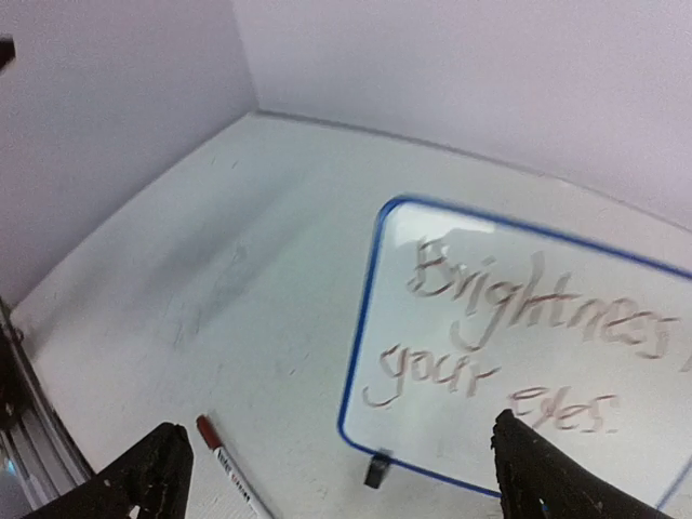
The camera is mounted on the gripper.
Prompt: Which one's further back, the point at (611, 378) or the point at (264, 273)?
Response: the point at (264, 273)

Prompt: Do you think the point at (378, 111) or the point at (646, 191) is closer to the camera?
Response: the point at (646, 191)

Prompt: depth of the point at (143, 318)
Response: approx. 19.6 in

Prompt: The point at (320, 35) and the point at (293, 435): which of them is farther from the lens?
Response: the point at (320, 35)

